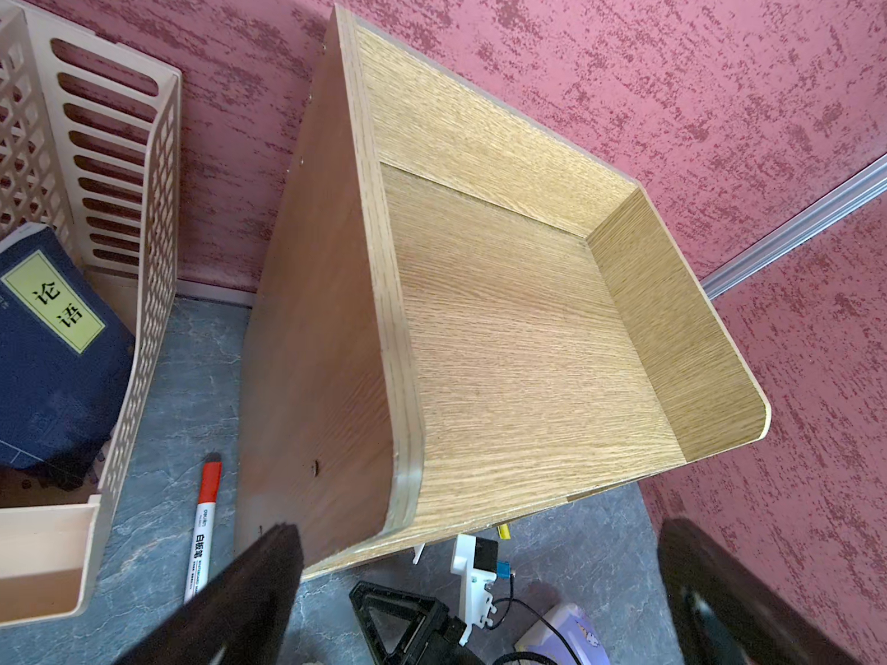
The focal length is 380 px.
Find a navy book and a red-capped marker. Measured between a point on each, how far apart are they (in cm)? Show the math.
Navy book: at (38, 341), depth: about 29.5 cm
Red-capped marker: at (210, 472), depth: about 39.3 cm
Offset across the image: about 14.7 cm
Depth offset = 39.3 - 29.5 = 9.8 cm
Total distance = sqrt(offset across the image^2 + depth offset^2) = sqrt(14.7^2 + 9.8^2) = 17.7 cm
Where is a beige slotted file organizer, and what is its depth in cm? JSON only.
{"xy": [65, 143], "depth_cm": 31.3}
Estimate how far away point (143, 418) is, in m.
0.397
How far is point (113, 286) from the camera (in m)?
0.432
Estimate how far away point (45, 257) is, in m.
0.285
